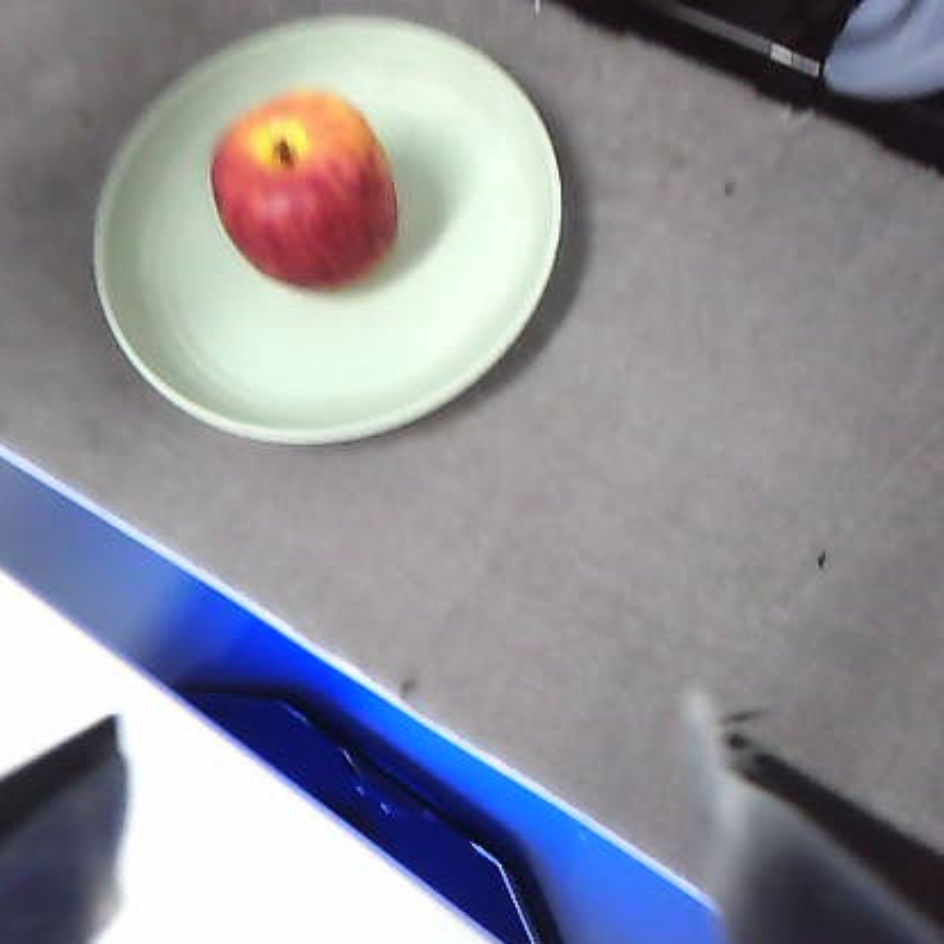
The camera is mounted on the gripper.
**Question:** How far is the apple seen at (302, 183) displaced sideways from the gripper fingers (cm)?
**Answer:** 4.1 centimeters left.

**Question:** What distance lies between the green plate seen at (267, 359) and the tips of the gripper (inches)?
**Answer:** About 12.9 inches.

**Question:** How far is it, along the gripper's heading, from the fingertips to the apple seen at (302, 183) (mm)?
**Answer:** About 291 millimeters.

